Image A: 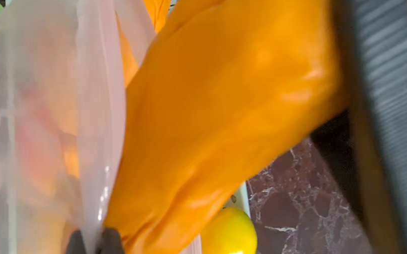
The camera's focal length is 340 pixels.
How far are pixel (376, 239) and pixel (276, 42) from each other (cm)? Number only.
4.8
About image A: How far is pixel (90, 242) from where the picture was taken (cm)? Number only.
8.5
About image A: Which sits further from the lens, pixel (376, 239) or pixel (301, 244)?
pixel (301, 244)
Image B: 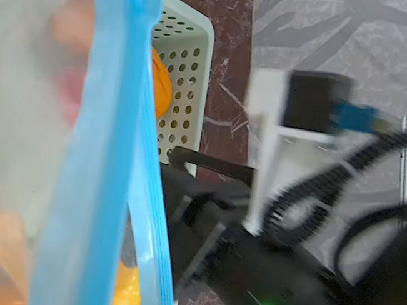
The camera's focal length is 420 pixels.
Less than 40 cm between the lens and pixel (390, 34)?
no
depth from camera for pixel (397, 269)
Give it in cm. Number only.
21.4
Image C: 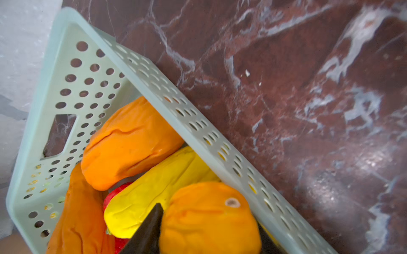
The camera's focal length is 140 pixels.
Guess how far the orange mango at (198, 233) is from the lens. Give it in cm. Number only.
5.9
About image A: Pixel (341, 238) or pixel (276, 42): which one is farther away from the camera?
pixel (341, 238)
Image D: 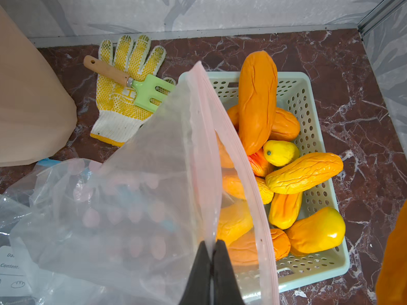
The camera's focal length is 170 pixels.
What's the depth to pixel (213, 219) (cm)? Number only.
8.6
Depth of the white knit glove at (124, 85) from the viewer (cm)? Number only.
34.6
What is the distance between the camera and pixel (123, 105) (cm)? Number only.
34.7
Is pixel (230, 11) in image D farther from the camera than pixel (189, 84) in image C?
yes
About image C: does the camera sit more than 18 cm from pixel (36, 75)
yes
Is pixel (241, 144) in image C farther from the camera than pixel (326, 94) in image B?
no
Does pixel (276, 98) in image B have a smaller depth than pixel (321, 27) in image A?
no
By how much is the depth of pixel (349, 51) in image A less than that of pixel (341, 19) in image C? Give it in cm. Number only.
3.7
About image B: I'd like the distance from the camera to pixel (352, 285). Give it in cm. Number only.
23.7
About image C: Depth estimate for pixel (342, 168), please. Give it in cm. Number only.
12.3
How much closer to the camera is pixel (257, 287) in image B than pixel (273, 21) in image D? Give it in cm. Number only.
20.1
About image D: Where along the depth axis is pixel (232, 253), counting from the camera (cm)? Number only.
26.4
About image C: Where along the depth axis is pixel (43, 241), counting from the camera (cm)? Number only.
19.3
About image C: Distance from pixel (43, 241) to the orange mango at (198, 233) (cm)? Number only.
27.0
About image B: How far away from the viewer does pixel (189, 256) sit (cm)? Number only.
25.5
